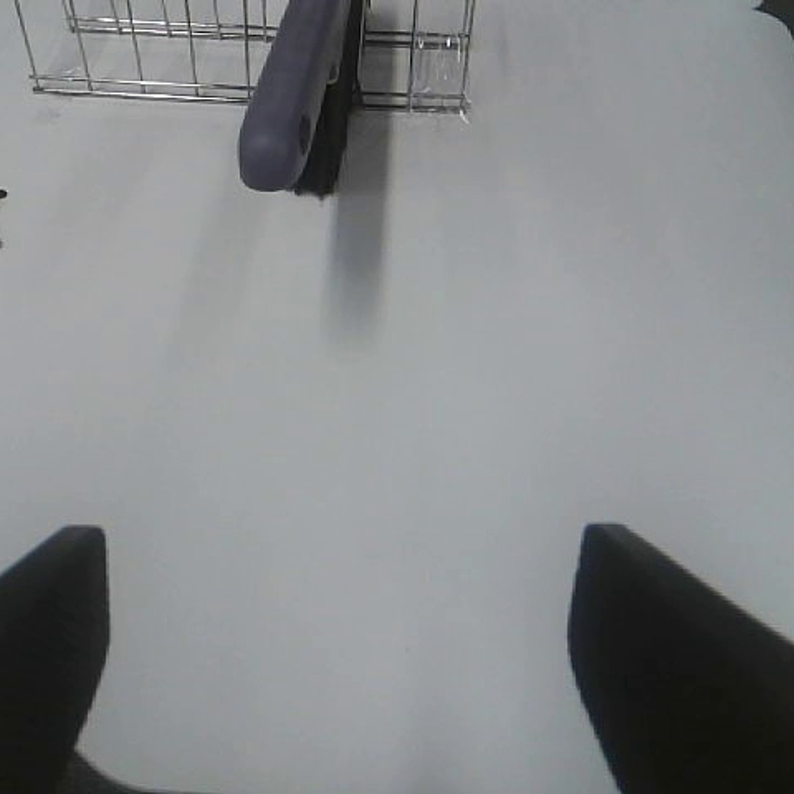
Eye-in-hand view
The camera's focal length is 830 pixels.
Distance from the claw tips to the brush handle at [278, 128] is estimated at 10.0 in.
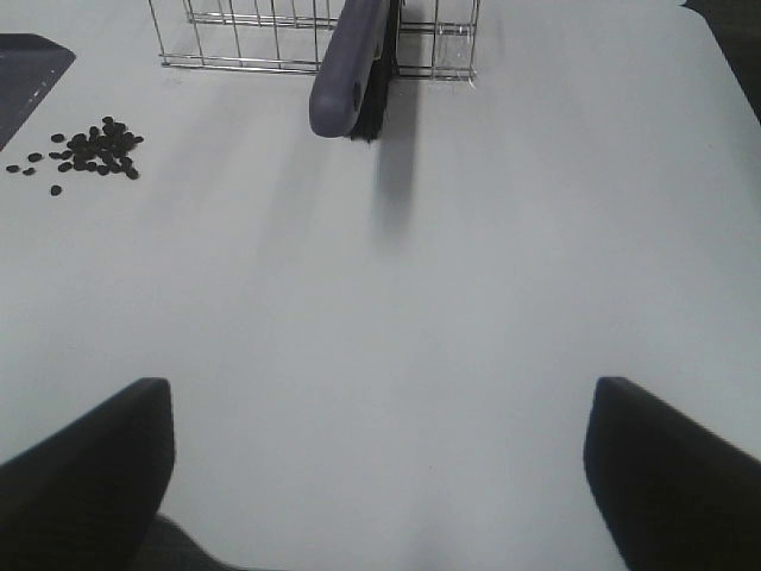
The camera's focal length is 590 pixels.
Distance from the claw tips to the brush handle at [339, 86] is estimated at 10.2 in.
